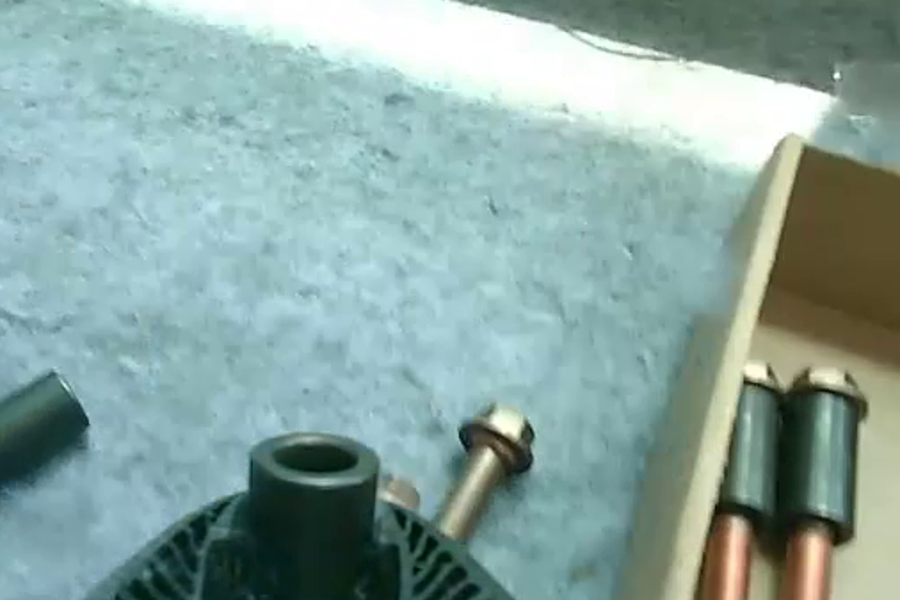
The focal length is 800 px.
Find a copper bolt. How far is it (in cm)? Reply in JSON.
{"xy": [806, 575], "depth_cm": 18.7}
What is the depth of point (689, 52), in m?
0.327
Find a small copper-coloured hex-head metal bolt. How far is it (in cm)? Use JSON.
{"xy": [826, 406], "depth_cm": 20.4}
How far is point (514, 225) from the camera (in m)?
0.265
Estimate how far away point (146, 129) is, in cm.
28.5
